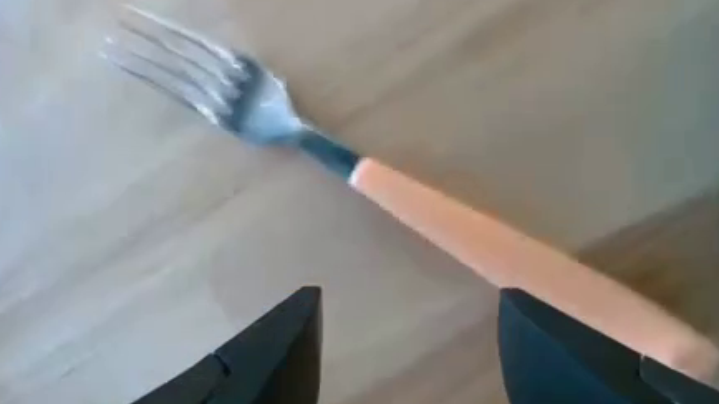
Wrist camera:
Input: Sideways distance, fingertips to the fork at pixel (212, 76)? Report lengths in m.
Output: left by 0.064 meters
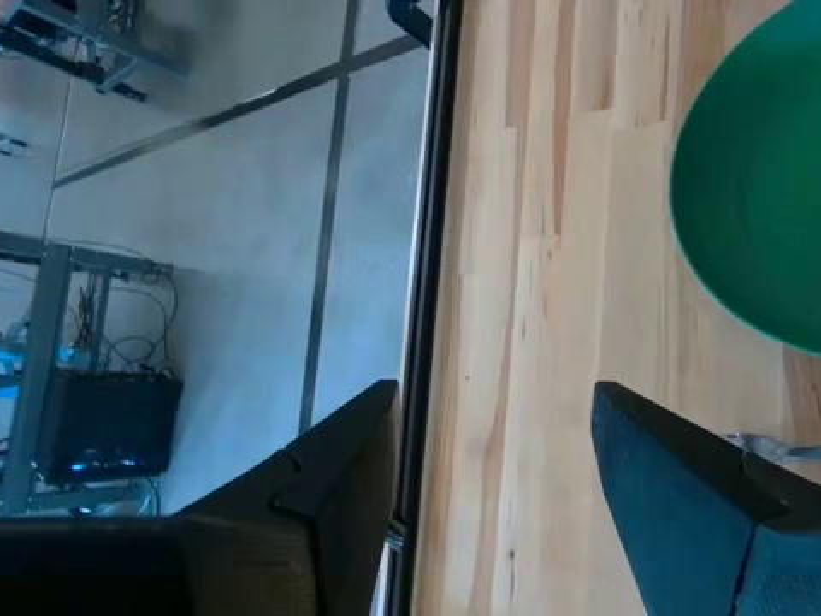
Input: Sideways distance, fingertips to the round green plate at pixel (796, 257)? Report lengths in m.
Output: right by 0.223 meters
